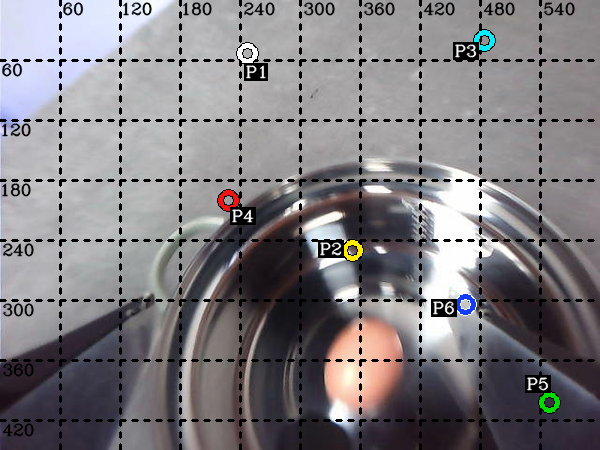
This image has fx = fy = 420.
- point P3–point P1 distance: 29.3 centimeters
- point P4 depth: 44.7 centimeters
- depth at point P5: 8.9 centimeters
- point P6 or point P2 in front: point P6
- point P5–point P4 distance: 38.8 centimeters
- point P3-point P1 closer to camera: point P3
